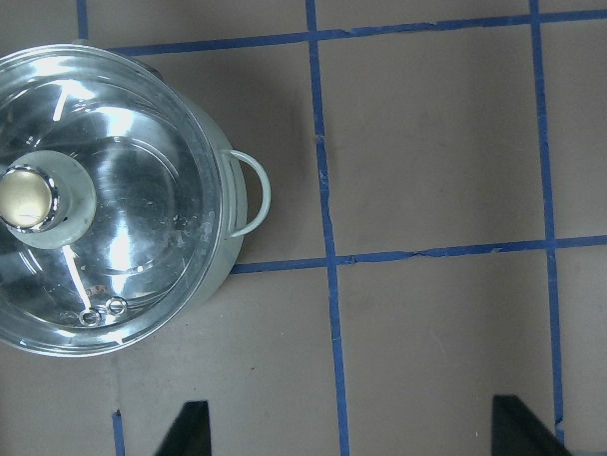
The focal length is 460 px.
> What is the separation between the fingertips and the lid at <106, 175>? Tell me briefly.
Distance from the fingertips to the lid at <106, 175>: 35.7 centimetres.
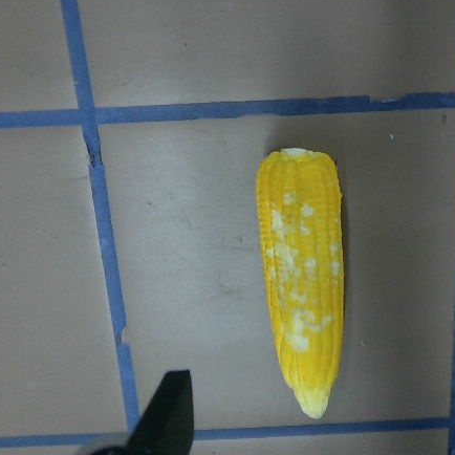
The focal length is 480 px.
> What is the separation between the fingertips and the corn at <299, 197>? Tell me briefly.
Distance from the fingertips to the corn at <299, 197>: 12.3 centimetres.
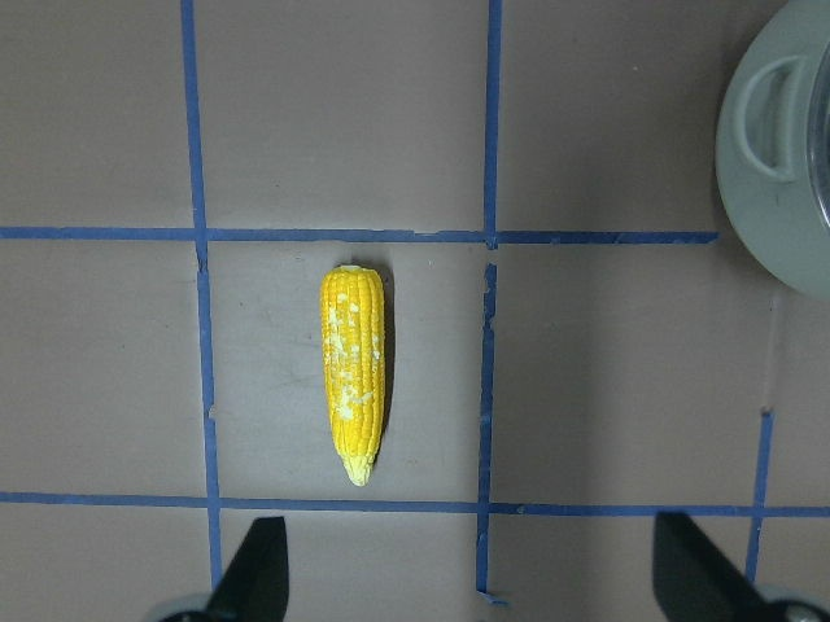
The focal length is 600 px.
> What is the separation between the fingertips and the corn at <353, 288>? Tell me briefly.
Distance from the fingertips to the corn at <353, 288>: 32.2 centimetres.
